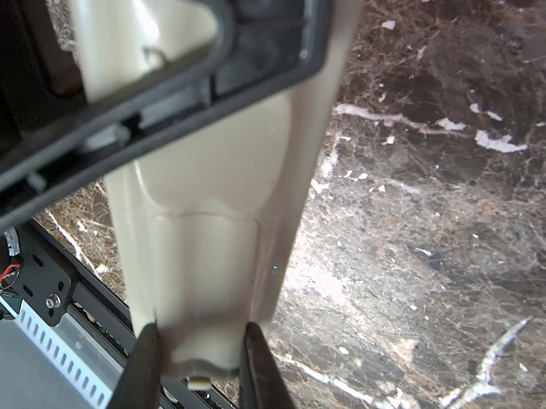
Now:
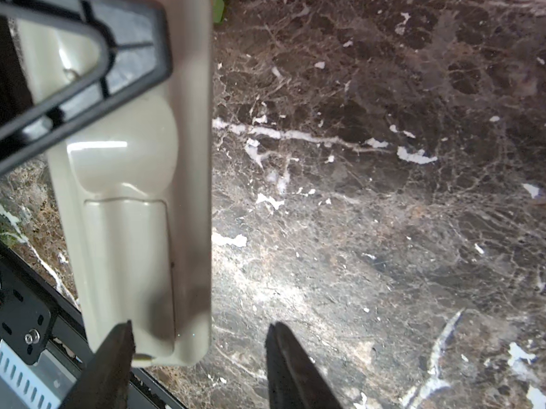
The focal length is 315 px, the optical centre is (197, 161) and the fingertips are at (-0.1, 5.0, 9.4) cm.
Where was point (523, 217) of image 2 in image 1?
out of view
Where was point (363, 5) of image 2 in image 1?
out of view
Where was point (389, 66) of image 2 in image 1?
[480, 29]
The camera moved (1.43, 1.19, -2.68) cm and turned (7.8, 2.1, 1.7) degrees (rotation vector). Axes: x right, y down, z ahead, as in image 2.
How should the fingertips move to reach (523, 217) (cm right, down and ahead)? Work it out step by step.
In image 1: out of view, so can't triangulate
Depth by eye: about 17.6 cm
Right of the camera: about 18.3 cm
Down from the camera: about 2.9 cm
Offset = (right, down, depth) - fingertips = (18.3, 2.9, 17.6) - (-0.1, 5.0, 9.4) = (18.4, -2.1, 8.2) cm
Between the fingers? no
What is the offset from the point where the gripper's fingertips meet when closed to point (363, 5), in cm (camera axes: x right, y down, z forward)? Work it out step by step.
In image 1: out of view, so can't triangulate
Depth by eye: about 20.1 cm
Right of the camera: about 10.7 cm
Down from the camera: about -9.4 cm
Offset = (right, down, depth) - fingertips = (10.7, -9.4, 20.1) - (-0.1, 5.0, 9.4) = (10.8, -14.4, 10.7) cm
Between the fingers? no
